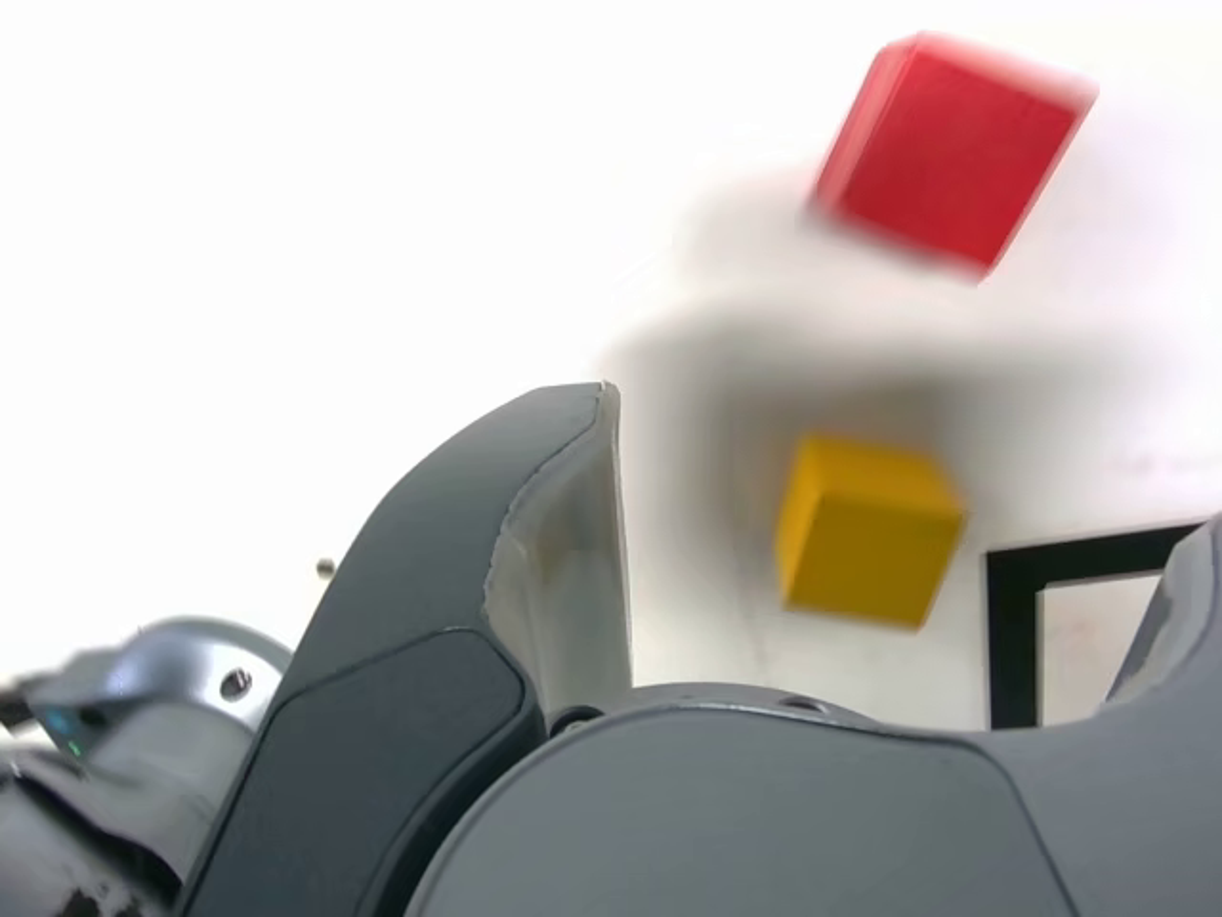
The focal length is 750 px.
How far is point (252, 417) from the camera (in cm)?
25.7
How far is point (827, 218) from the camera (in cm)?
20.7
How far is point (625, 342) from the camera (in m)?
0.229
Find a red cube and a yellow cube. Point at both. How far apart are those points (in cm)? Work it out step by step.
Red cube: at (949, 151), depth ≈ 15.9 cm
Yellow cube: at (869, 530), depth ≈ 20.1 cm
Difference across the image ≈ 8.5 cm
Depth difference = 20.1 - 15.9 = 4.2 cm
Straight-line distance = √(difference across the image² + depth difference²) = √(8.5² + 4.2²) = 9.5 cm
